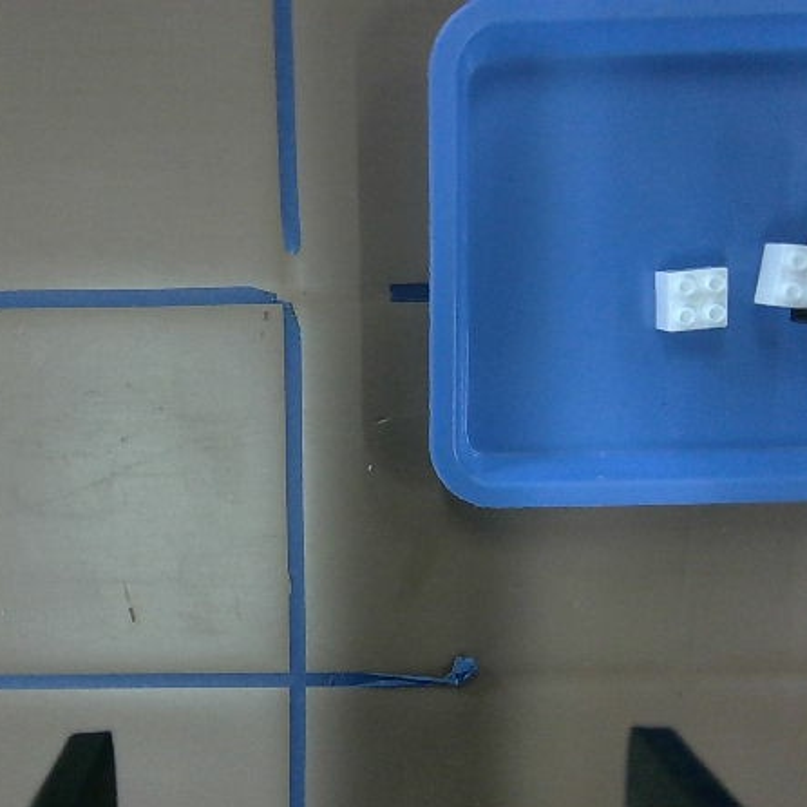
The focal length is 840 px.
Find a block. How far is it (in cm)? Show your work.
Pixel: (690, 297)
Edge pixels: (657, 300), (726, 300)
Size in pixels = 726 − 657 = 69 px
Real size ≈ 3.6 cm
Depth = focal length × real size ÷ size in pixels = 840 × 3.6 ÷ 69 = 43.8 cm
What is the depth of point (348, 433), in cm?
49.3
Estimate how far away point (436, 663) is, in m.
0.523
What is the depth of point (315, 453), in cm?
49.6
